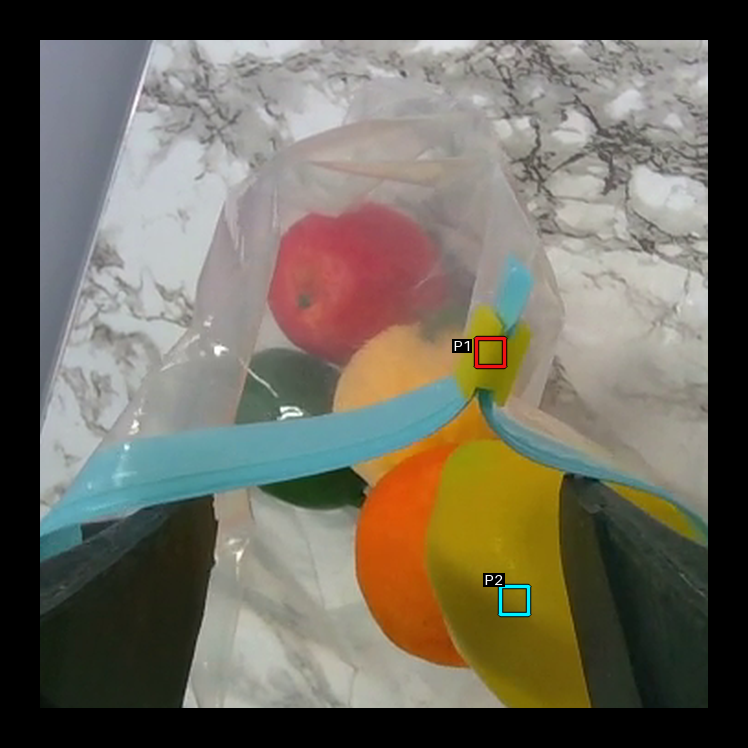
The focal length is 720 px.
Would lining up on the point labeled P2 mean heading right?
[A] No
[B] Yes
B
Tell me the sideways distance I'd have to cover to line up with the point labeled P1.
Right 2 cm
